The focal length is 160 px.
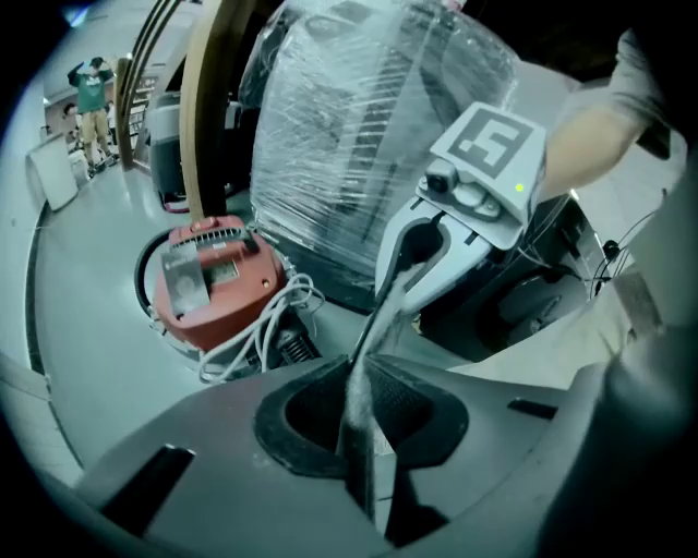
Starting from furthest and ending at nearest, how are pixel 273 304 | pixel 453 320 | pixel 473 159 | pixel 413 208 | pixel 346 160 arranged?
pixel 453 320 → pixel 346 160 → pixel 273 304 → pixel 413 208 → pixel 473 159

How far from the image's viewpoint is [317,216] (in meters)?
0.45

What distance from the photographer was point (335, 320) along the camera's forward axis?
680 millimetres

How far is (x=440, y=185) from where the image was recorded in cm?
11.7

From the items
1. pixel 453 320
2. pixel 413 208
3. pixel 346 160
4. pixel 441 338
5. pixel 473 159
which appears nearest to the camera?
pixel 473 159

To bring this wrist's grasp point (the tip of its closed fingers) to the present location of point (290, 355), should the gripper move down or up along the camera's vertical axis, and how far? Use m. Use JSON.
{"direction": "down", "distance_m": 0.064}

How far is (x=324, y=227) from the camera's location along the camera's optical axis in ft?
1.54

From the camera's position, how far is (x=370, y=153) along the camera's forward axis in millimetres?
315

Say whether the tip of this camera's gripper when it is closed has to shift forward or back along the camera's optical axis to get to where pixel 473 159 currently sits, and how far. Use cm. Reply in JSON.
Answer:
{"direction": "back", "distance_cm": 2.0}

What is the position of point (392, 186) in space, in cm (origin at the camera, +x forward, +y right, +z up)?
(35.4, 9.6, 21.3)

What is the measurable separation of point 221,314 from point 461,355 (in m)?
1.02

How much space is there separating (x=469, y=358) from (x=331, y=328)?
2.511 feet

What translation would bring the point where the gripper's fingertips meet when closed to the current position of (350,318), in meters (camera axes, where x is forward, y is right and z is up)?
(0.596, -0.011, -0.130)

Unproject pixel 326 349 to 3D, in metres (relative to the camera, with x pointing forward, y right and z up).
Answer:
(0.603, -0.095, -0.281)

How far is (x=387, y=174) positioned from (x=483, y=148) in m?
0.29

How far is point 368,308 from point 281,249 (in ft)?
1.38

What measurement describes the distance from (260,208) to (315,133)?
30.8 cm

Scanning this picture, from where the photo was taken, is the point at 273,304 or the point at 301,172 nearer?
the point at 273,304

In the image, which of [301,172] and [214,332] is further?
[301,172]

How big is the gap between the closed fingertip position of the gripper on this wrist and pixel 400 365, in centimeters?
2.8

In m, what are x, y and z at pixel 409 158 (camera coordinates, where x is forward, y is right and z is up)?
(0.304, 0.127, 0.260)

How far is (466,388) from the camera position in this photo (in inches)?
2.22

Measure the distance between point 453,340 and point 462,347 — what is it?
84 millimetres

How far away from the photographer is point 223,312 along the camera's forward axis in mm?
170

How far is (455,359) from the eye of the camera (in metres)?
0.73

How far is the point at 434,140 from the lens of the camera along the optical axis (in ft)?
0.87

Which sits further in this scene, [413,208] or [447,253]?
[413,208]
